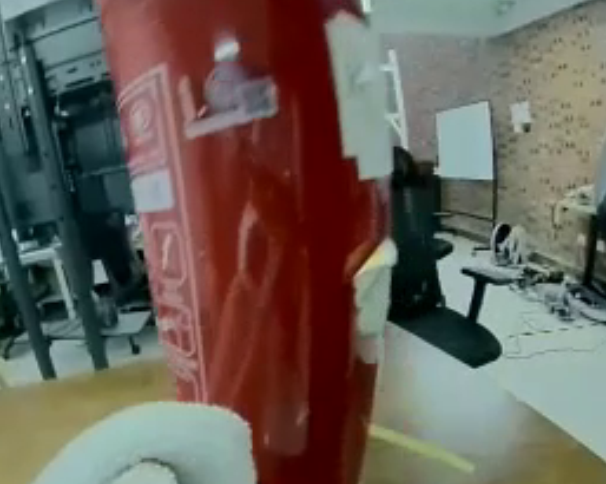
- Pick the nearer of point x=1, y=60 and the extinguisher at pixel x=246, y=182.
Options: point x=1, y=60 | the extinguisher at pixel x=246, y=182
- the extinguisher at pixel x=246, y=182
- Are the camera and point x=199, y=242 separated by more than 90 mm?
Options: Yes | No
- Yes
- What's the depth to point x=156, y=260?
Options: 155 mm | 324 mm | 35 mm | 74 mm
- 155 mm
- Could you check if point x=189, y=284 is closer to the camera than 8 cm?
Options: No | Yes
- No
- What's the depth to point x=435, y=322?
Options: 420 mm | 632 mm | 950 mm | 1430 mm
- 1430 mm
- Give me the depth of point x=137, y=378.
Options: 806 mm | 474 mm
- 474 mm
